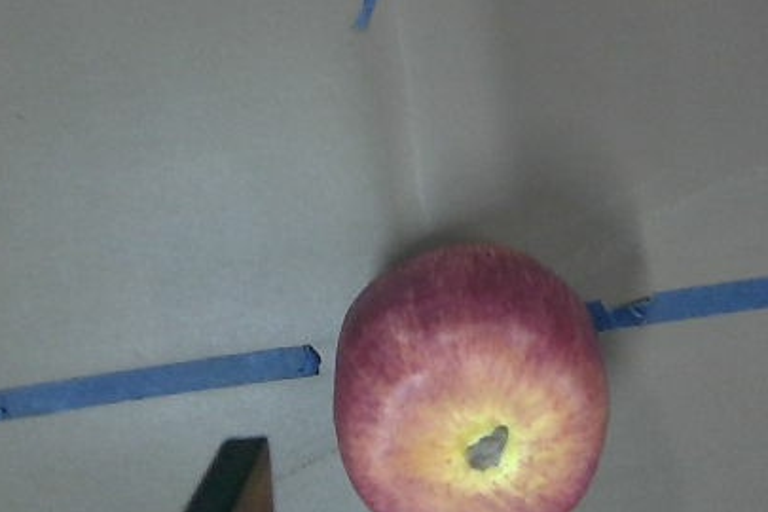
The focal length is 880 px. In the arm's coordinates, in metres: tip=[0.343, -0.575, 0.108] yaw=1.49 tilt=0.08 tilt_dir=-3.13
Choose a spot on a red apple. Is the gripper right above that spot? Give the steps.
Red apple: pixel (471, 382)
Going straight down, the gripper lands at: (520, 367)
Error right in the picture ~ -0.012 m
Error up in the picture ~ -0.002 m
Picture right, in the arm's axes = (cos(yaw), sin(yaw)) = (cos(1.49), sin(1.49)) = (0.081, 0.997)
Picture up, in the arm's axes = (-sin(yaw), cos(yaw)) = (-0.997, 0.081)
Move = error right * picture right + error up * picture up = -0.012 * (0.081, 0.997) + (-0.002) * (-0.997, 0.081) = (0.001, -0.012) m
Target = tip + move = (0.343, -0.575) + (0.001, -0.012) = (0.344, -0.587) m
Length of the move = sqrt(0.001**2 + (-0.012)**2) = 0.012 m
Lined up (within 0.02 m)? 0.012 < 0.02, so yes
